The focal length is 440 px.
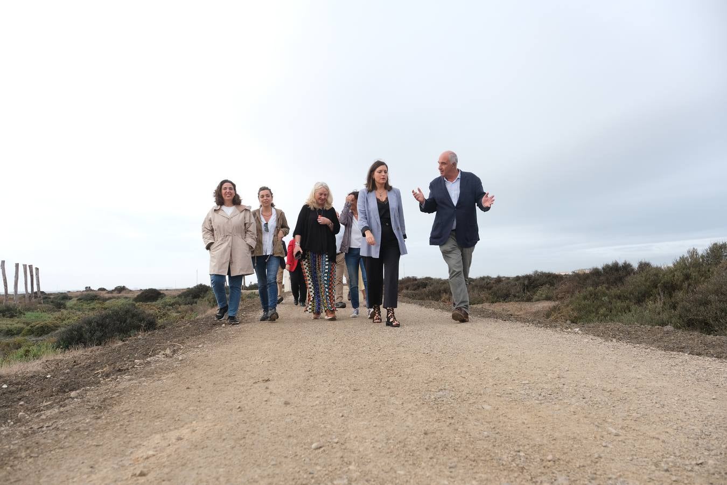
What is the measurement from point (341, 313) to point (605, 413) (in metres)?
5.90

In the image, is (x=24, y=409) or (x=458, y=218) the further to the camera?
(x=458, y=218)

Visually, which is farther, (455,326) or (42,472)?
(455,326)

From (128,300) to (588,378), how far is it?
29369mm

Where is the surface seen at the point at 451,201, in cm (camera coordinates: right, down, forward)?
(127, -60, 632)

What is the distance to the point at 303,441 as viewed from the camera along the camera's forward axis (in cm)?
231

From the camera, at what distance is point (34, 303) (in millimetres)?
30625

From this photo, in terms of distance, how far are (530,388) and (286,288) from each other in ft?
55.3

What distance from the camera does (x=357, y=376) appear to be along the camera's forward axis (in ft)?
11.3

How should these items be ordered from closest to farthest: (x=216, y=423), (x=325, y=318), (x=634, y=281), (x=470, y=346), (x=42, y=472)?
(x=42, y=472)
(x=216, y=423)
(x=470, y=346)
(x=325, y=318)
(x=634, y=281)

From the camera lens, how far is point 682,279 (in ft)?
33.5

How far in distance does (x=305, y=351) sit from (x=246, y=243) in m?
3.05

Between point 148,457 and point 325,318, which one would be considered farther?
point 325,318

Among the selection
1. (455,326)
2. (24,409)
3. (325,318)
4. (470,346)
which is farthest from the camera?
(325,318)

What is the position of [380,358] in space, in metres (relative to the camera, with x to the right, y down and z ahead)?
(0.16, 1.07, 4.05)

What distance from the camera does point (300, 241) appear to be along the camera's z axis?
6.92 m

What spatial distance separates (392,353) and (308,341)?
4.11ft

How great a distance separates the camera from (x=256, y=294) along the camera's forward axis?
2083 centimetres

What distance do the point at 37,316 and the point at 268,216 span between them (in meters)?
18.3

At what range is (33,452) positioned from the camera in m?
2.35

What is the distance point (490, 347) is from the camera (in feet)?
14.5

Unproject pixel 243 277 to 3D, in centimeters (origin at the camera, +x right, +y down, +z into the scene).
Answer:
(-194, 56, 702)

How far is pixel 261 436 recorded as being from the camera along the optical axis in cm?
238
